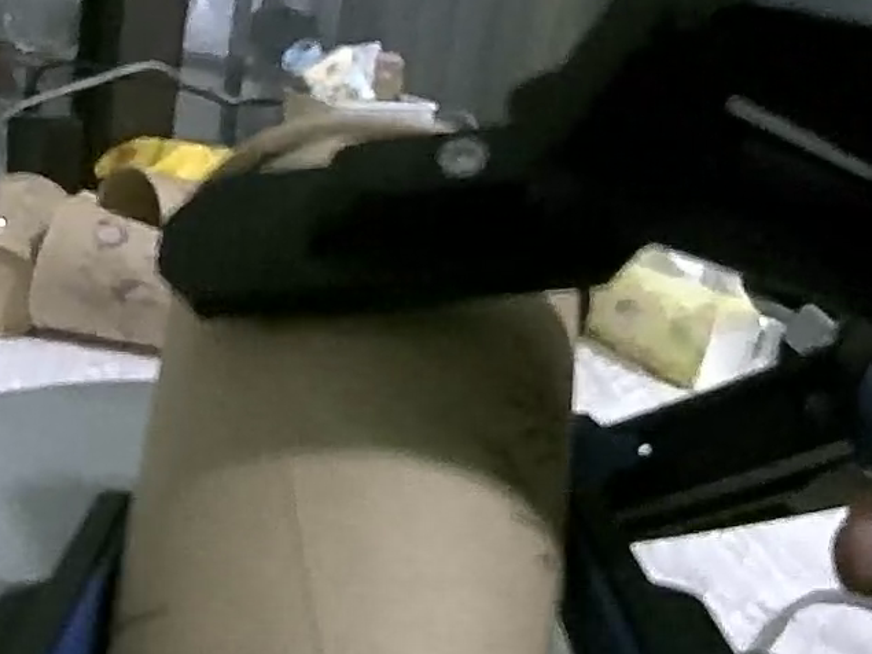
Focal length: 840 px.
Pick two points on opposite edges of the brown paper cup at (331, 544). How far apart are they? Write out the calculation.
Actual size ≈ 5.4 cm
Edges: (130, 518), (561, 574)
Size in the image = √((561 - 130)² + (574 - 518)²) = 435 px
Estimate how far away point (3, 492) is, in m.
0.279
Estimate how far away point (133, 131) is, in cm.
69.0
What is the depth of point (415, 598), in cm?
8.5
